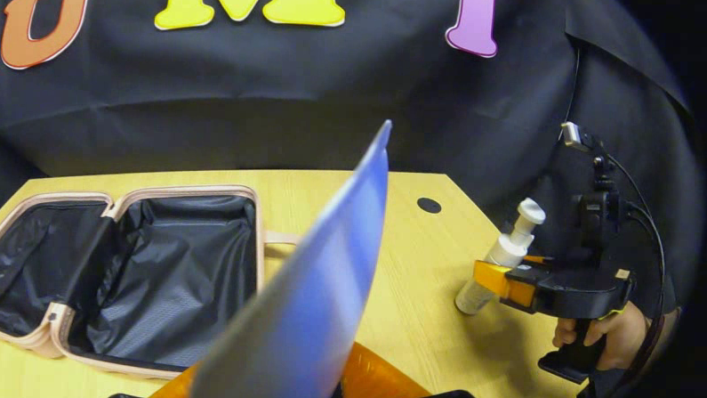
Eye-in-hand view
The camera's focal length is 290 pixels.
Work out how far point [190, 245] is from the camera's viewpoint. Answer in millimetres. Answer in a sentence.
The estimated depth of point [190, 245] from the camera is 347 mm.

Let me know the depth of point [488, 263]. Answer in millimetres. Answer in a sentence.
The camera is separated from point [488, 263] by 310 mm.

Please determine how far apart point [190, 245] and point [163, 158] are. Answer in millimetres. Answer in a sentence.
Point [190, 245] and point [163, 158] are 263 mm apart.

